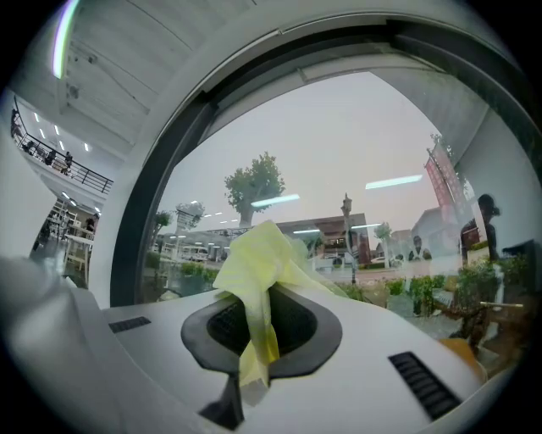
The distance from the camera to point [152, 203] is 50.2 cm.
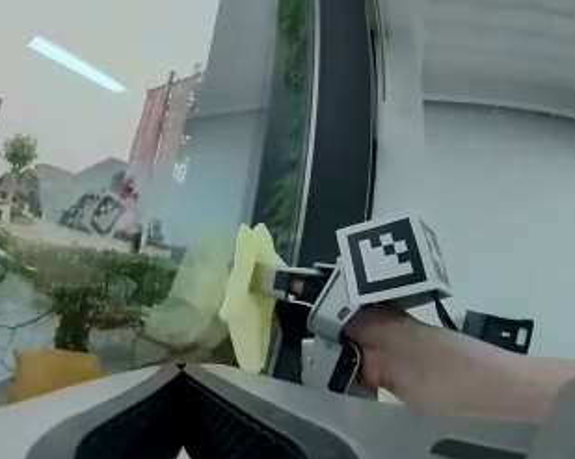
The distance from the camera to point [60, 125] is 26.2 cm.
